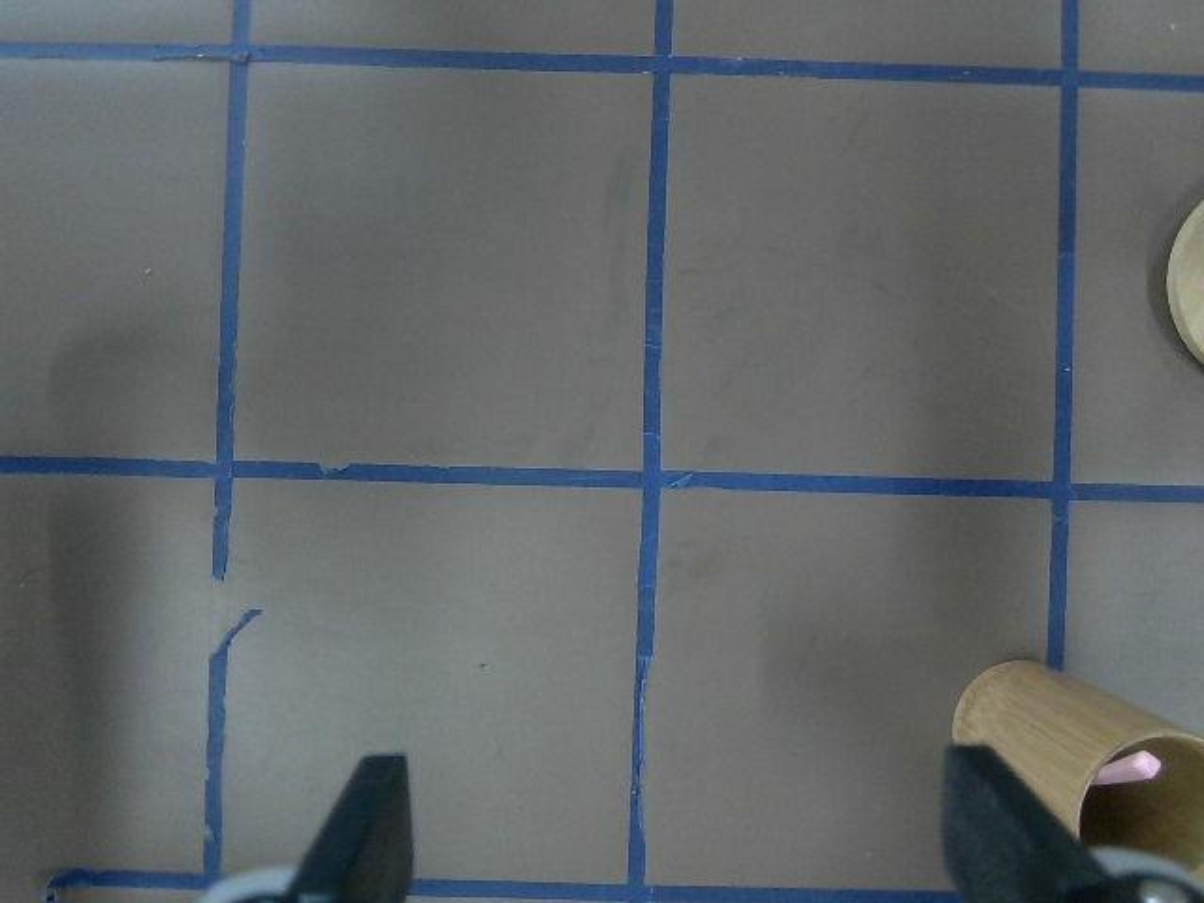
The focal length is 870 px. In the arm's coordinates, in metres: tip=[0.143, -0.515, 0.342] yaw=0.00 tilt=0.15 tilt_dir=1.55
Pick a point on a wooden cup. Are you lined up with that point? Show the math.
Wooden cup: pixel (1056, 728)
Where the gripper would land: (628, 584)
Offset right in the picture ≈ 0.201 m
Offset up in the picture ≈ -0.063 m
Picture right, in the arm's axes = (cos(yaw), sin(yaw)) = (cos(0.00), sin(0.00)) = (1.000, 0.000)
Picture up, in the arm's axes = (-sin(yaw), cos(yaw)) = (0.000, 1.000)
Move = offset right · picture right + offset up · picture up = 0.201 · (1.000, 0.000) + (-0.063) · (0.000, 1.000) = (0.201, -0.063) m
Goal = tip + move = (0.143, -0.515) + (0.201, -0.063) = (0.344, -0.578) m
Distance to move = √(0.201² + (-0.063)²) = 0.211 m
Lined up (within 0.02 m)? 0.211 ≥ 0.02, so no
